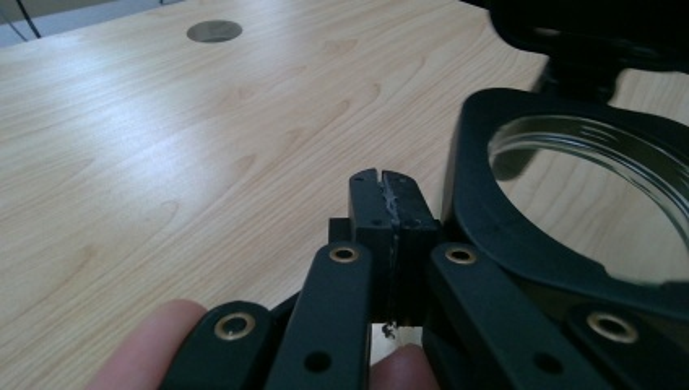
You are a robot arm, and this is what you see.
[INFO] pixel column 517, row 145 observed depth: 4.6 inches.
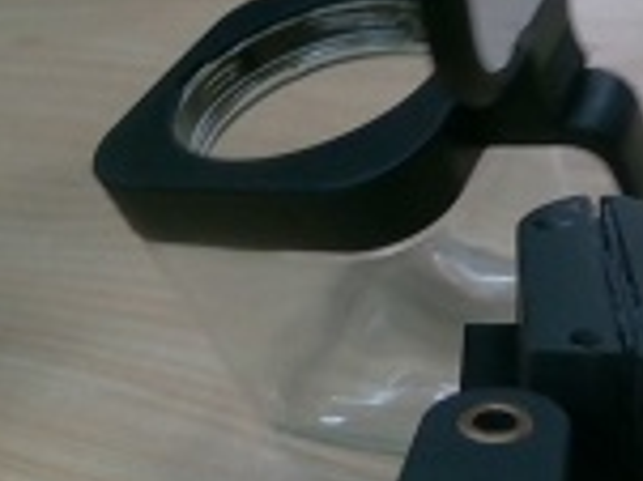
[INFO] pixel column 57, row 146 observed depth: 15.2 inches.
